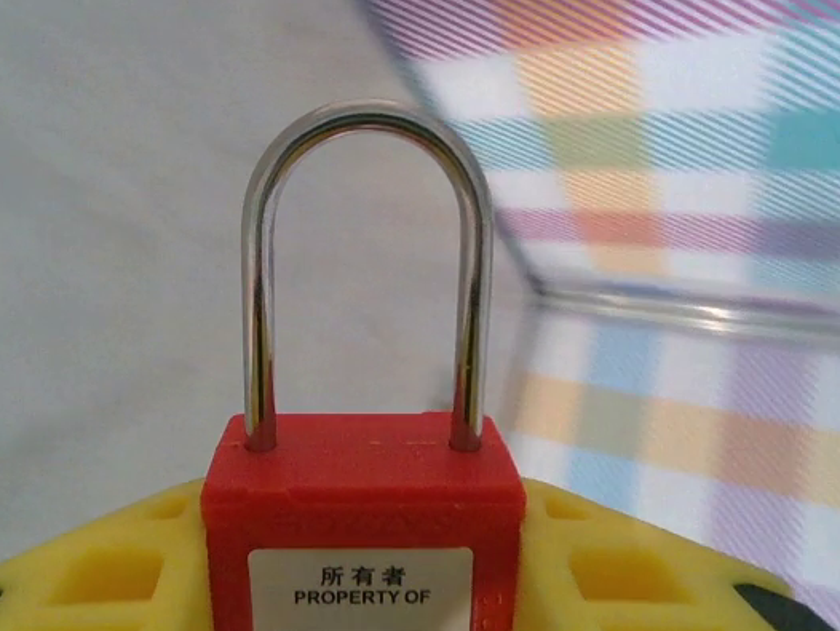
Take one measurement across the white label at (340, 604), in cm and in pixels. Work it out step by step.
Actual size ≈ 2.6 cm
Edges: (253, 604), (470, 604)
Size in pixels = 470 − 253 = 217 px
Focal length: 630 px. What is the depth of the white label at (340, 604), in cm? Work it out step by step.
Depth = focal length × actual size / size in pixels = 630 × 2.6 / 217 = 7.5 cm
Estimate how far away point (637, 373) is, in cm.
85.8
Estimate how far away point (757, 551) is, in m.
0.724
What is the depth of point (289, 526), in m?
0.072
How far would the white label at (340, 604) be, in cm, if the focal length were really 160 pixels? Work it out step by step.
Depth = focal length × actual size / size in pixels = 160 × 2.6 / 217 = 1.9 cm
